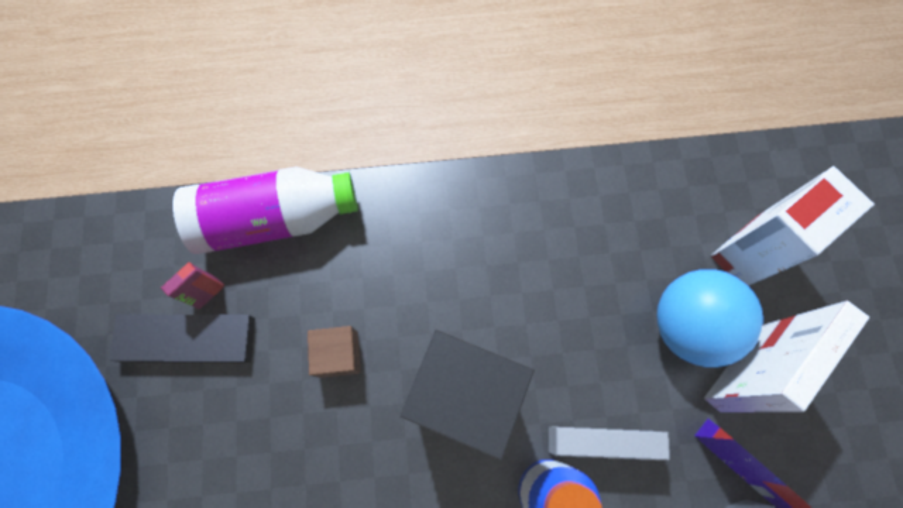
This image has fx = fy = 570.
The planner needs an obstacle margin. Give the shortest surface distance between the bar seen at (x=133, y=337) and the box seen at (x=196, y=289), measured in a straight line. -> 0.006 meters
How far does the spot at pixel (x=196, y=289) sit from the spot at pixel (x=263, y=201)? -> 0.080 meters
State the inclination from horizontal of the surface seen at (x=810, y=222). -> 0 deg
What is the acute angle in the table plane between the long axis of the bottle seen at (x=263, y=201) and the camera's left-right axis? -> 11 deg
